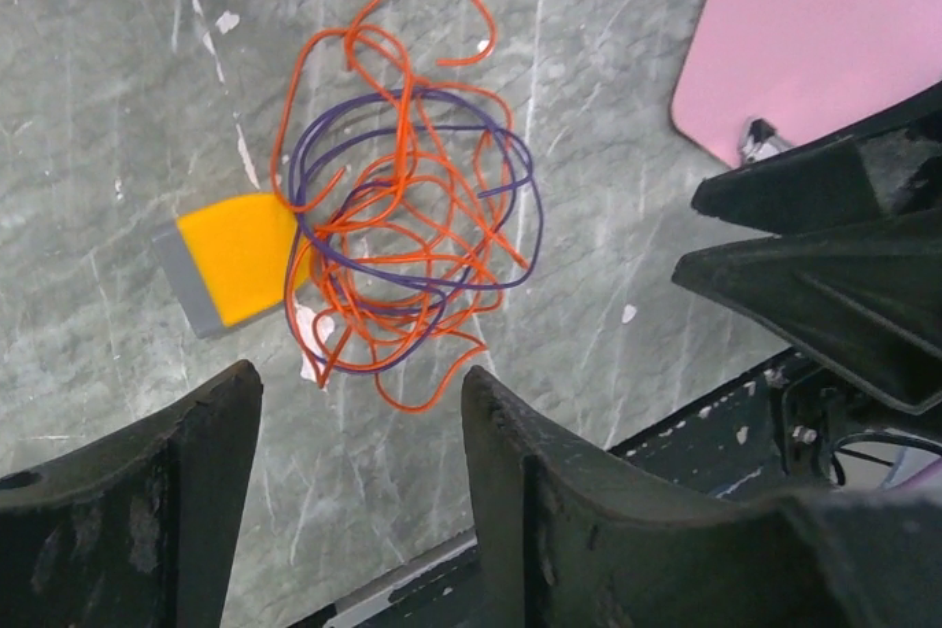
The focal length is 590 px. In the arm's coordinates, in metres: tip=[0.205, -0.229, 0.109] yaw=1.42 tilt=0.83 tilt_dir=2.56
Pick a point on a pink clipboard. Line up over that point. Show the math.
Pink clipboard: pixel (823, 44)
Going straight down, the gripper lands at: (265, 309)
Error right in the image ≈ 0.330 m
Error up in the image ≈ 0.140 m
Image right, in the arm's axes = (cos(yaw), sin(yaw)) = (cos(1.42), sin(1.42)) = (0.150, 0.989)
Image up, in the arm's axes = (-sin(yaw), cos(yaw)) = (-0.989, 0.150)
Move = error right × image right + error up × image up = 0.330 × (0.150, 0.989) + 0.140 × (-0.989, 0.150) = (-0.089, 0.347) m
New position = tip + move = (0.205, -0.229) + (-0.089, 0.347) = (0.116, 0.118) m
Distance to move = √((-0.089)² + 0.347²) = 0.358 m
Lined up to begin with (within 0.02 m)? 0.358 ≥ 0.02, so no
